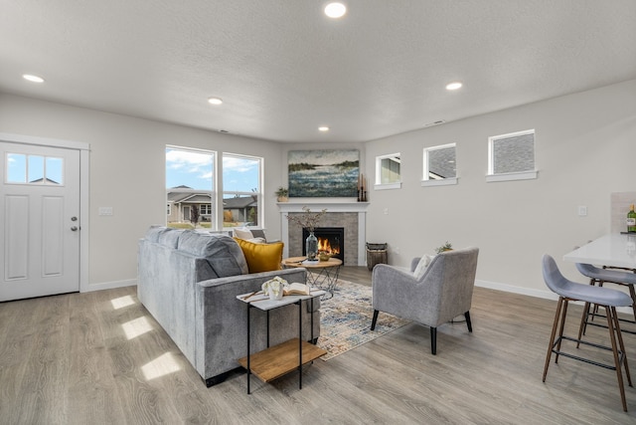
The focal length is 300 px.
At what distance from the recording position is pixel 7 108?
380 cm

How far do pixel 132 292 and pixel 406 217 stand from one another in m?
4.57

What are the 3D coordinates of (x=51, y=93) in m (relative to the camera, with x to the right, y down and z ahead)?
(-3.28, -1.47, 3.74)

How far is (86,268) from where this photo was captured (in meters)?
4.30

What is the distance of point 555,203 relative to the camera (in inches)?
155

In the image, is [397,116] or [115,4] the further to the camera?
[397,116]

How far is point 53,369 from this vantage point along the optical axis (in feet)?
7.28

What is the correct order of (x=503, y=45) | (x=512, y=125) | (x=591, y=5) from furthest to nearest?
(x=512, y=125), (x=503, y=45), (x=591, y=5)

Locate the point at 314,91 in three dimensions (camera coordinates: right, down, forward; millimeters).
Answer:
(-42, -1477, 3699)

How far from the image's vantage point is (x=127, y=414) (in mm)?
1745

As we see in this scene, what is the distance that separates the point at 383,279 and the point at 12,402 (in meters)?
2.70

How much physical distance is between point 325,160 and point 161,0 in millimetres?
4431

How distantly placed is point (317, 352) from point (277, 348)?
0.30 metres

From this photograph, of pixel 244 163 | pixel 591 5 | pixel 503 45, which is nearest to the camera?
pixel 591 5

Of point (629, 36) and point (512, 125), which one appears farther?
point (512, 125)

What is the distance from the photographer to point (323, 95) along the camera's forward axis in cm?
382

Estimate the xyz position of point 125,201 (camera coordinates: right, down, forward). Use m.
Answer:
(-2.92, -0.17, 4.62)

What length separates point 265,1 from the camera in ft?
6.95

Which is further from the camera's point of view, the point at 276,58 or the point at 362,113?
the point at 362,113

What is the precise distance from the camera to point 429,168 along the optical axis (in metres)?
5.37

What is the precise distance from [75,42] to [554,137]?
17.5 ft

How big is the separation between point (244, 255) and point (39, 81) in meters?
3.24

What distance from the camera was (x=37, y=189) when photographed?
3.98 meters
